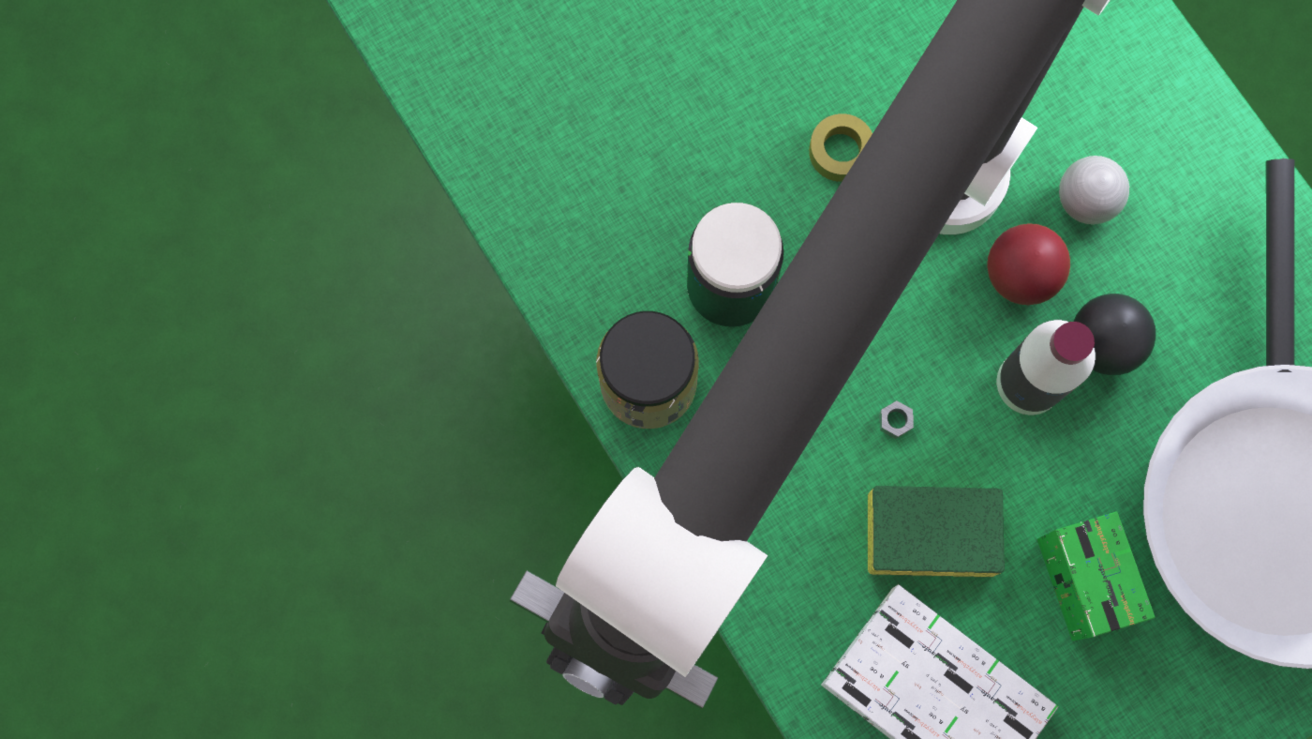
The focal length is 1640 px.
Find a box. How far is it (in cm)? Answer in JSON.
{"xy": [1095, 577], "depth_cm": 126.4}
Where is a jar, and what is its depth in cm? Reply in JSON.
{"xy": [648, 369], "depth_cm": 126.7}
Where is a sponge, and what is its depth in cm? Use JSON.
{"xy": [935, 531], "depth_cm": 129.9}
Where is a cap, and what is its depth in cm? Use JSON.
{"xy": [587, 679], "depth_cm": 105.7}
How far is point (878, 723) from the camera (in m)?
1.272
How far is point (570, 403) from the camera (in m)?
2.243
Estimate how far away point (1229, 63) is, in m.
2.341
